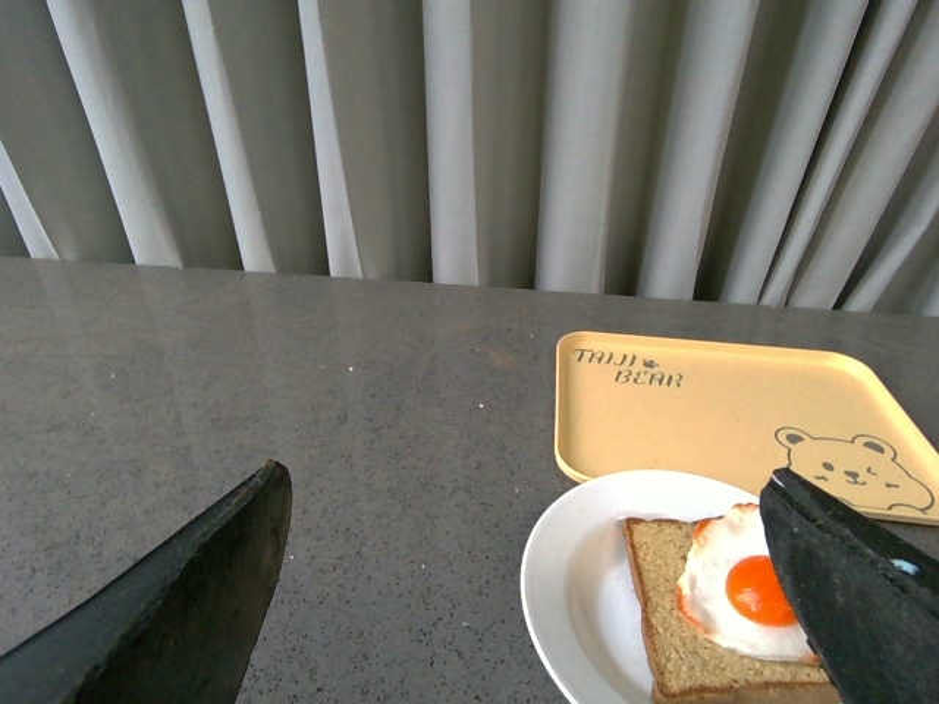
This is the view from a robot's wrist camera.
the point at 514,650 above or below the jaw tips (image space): below
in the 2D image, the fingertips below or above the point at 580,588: above
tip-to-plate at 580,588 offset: right: 5.9 centimeters; down: 22.7 centimeters; forward: 15.9 centimeters
